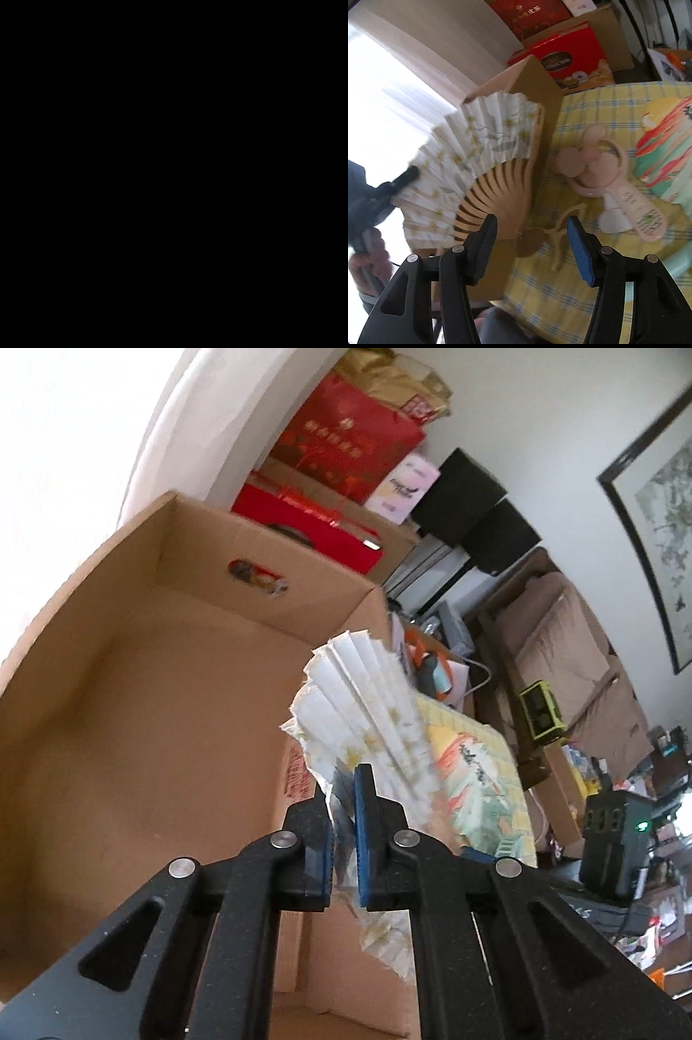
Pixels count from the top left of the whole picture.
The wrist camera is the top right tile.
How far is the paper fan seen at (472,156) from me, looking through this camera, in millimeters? About 167 mm
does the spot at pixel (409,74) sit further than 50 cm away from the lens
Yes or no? No
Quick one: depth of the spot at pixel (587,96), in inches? About 9.9 in
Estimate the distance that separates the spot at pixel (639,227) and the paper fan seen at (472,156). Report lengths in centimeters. About 18.4 cm
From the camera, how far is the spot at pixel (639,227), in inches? About 4.6 in
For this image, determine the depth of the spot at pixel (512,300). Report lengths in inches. About 6.9 in
